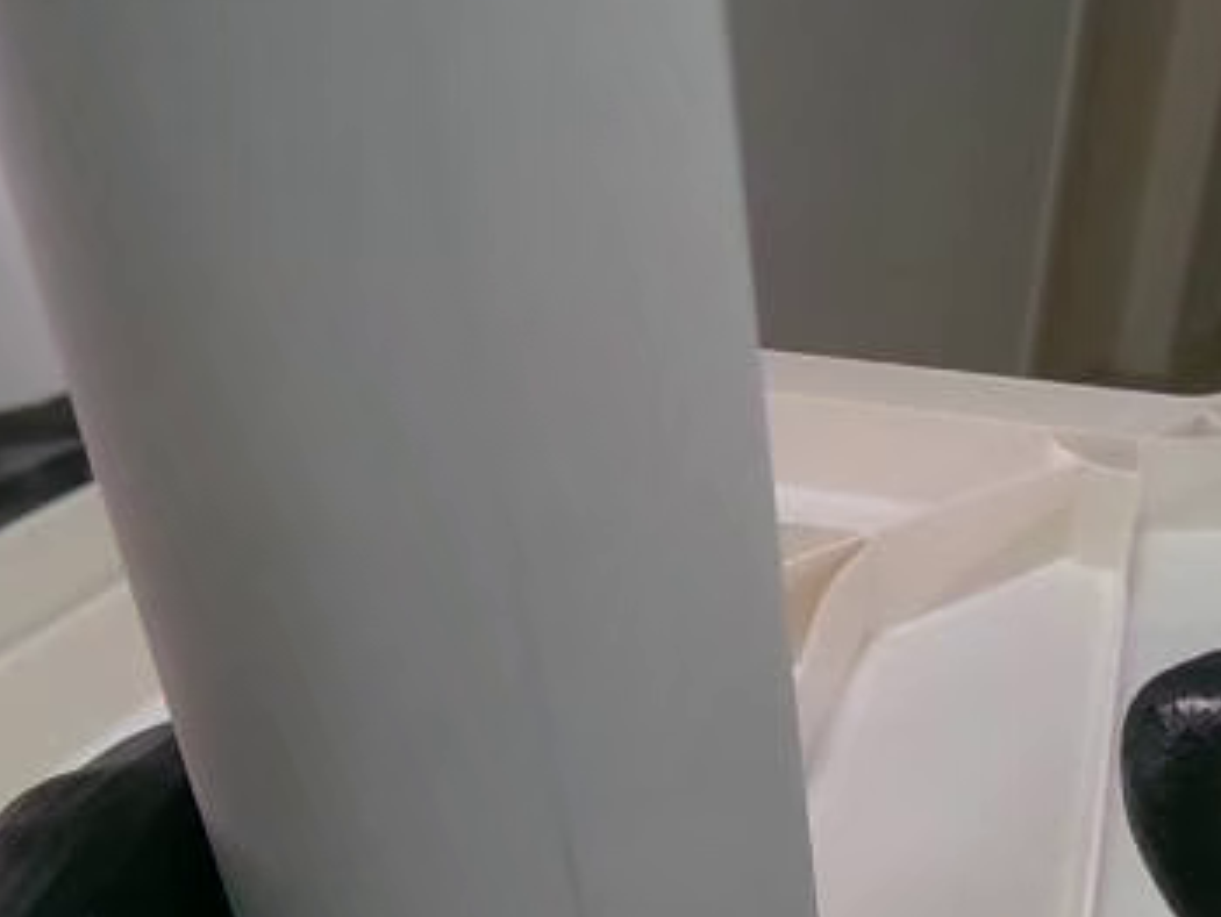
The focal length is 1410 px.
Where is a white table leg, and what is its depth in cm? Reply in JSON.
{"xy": [472, 580], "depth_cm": 6.5}
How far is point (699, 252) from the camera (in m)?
0.06
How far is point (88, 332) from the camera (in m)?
0.07
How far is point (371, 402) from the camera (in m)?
0.06
